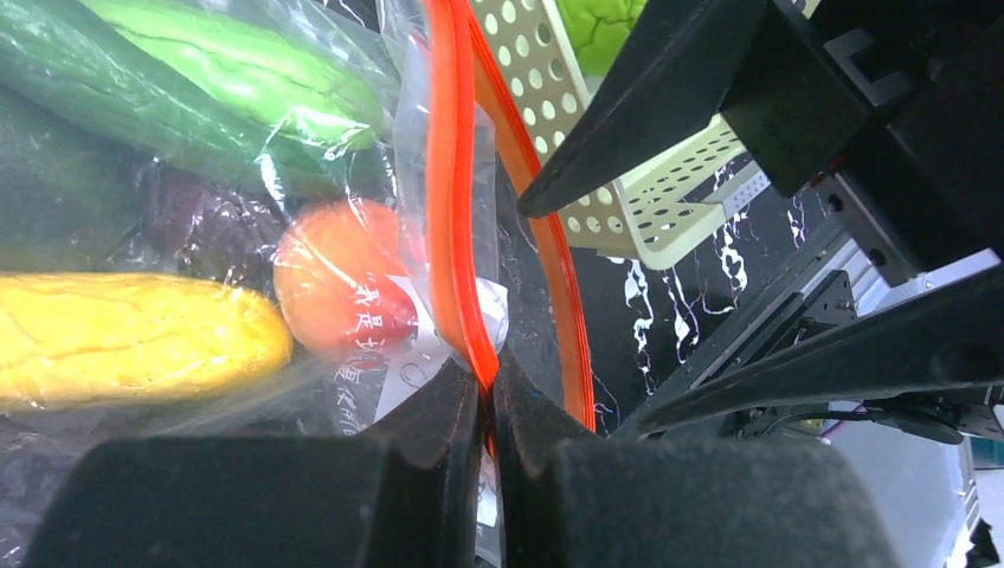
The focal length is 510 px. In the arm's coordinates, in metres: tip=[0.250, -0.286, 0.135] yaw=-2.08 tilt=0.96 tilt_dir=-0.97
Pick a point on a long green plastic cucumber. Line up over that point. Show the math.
Long green plastic cucumber: pixel (290, 89)
Spot straight below the gripper: (396, 325)
Gap right in the picture ≈ -0.041 m
Gap up in the picture ≈ 0.085 m
Picture right, in the arm's axes = (cos(yaw), sin(yaw)) = (cos(-2.08), sin(-2.08)) = (-0.487, -0.873)
Picture up, in the arm's axes = (-sin(yaw), cos(yaw)) = (0.873, -0.487)
Move = gap right · picture right + gap up · picture up = -0.041 · (-0.487, -0.873) + 0.085 · (0.873, -0.487) = (0.094, -0.006) m
New position = tip + move = (0.250, -0.286) + (0.094, -0.006) = (0.344, -0.292) m
Distance to move = √(0.094² + (-0.006)²) = 0.094 m
Lined up already (within 0.02 m)? 0.094 ≥ 0.02, so no
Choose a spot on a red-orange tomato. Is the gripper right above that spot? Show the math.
Red-orange tomato: pixel (346, 308)
Spot straight below the gripper: (396, 325)
Gap right in the picture ≈ -0.025 m
Gap up in the picture ≈ 0.009 m
Picture right, in the arm's axes = (cos(yaw), sin(yaw)) = (cos(-2.08), sin(-2.08)) = (-0.487, -0.873)
Picture up, in the arm's axes = (-sin(yaw), cos(yaw)) = (0.873, -0.487)
Move = gap right · picture right + gap up · picture up = -0.025 · (-0.487, -0.873) + 0.009 · (0.873, -0.487) = (0.020, 0.017) m
New position = tip + move = (0.250, -0.286) + (0.020, 0.017) = (0.270, -0.269) m
Distance to move = √(0.020² + 0.017²) = 0.026 m
Lined up (within 0.02 m)? 0.026 ≥ 0.02, so no
